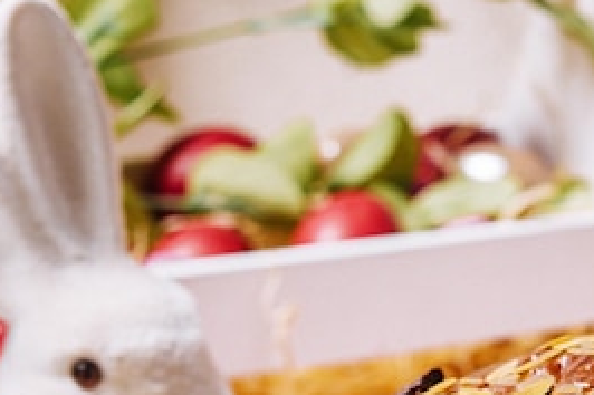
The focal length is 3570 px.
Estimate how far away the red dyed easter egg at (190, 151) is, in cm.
111.4
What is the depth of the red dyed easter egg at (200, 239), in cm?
102.3
